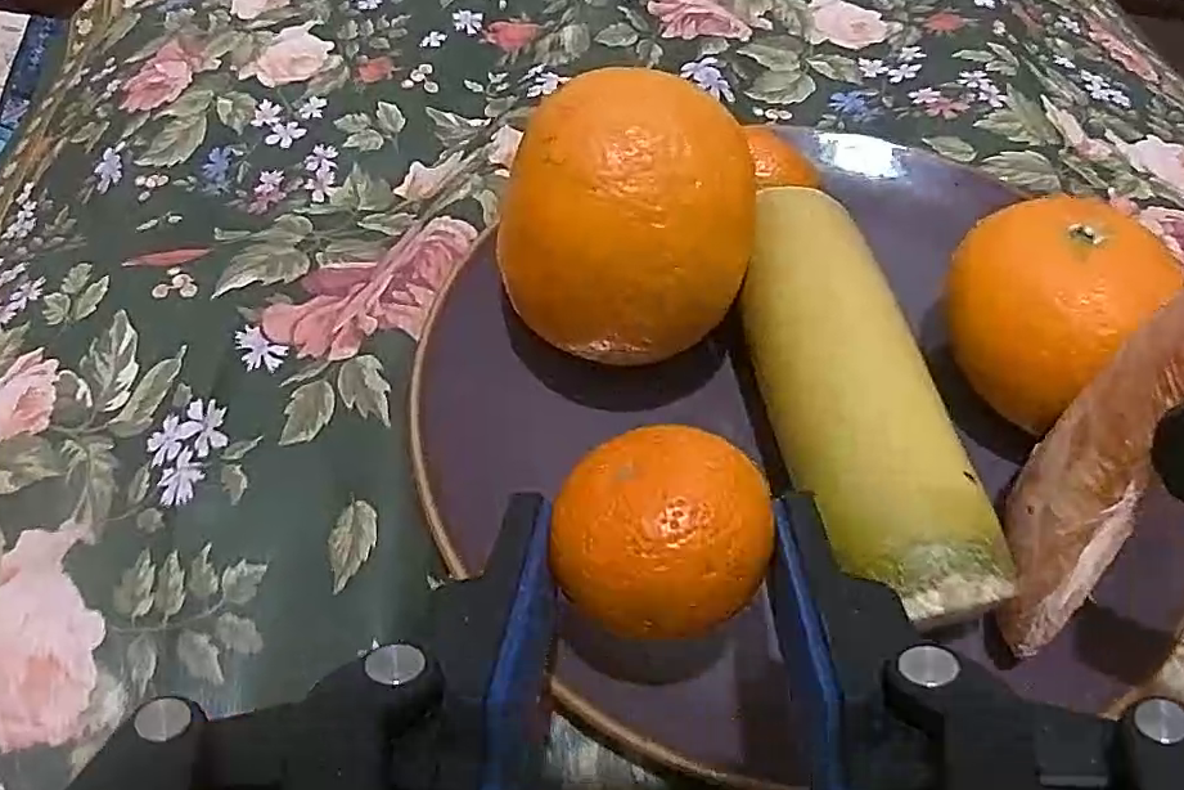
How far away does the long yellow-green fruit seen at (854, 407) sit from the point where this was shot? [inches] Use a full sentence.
Measured from the camera, the long yellow-green fruit seen at (854, 407) is 5.7in away.
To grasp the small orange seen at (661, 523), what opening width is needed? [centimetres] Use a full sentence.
A gripper closing on the small orange seen at (661, 523) needs an opening of about 3.1cm.
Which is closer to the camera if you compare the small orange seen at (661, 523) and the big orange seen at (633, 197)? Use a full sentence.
Comparing the small orange seen at (661, 523) and the big orange seen at (633, 197), the smaller distance from the camera belongs to the small orange.
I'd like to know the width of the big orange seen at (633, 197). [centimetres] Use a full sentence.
The big orange seen at (633, 197) measures 5.2cm across.
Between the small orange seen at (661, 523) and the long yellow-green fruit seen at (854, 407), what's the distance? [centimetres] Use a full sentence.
The Euclidean distance from the small orange seen at (661, 523) to the long yellow-green fruit seen at (854, 407) measures 5.7cm.
